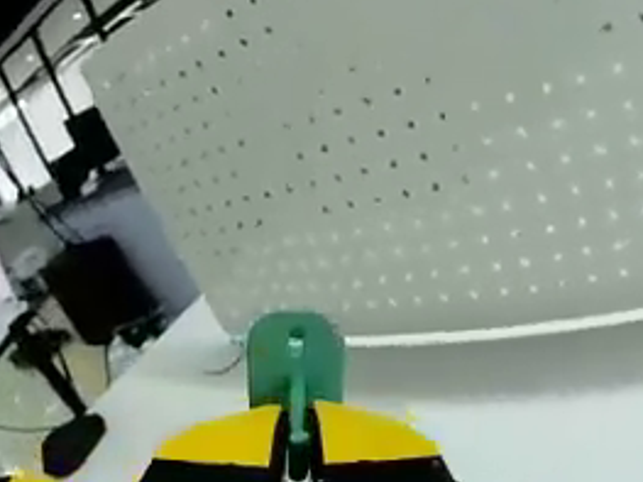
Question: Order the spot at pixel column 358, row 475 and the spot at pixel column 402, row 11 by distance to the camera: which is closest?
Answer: The spot at pixel column 358, row 475.

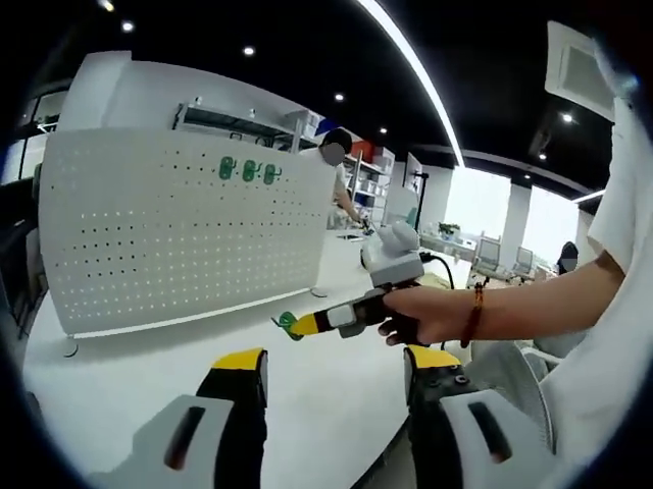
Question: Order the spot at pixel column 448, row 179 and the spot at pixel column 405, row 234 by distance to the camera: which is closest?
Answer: The spot at pixel column 405, row 234.

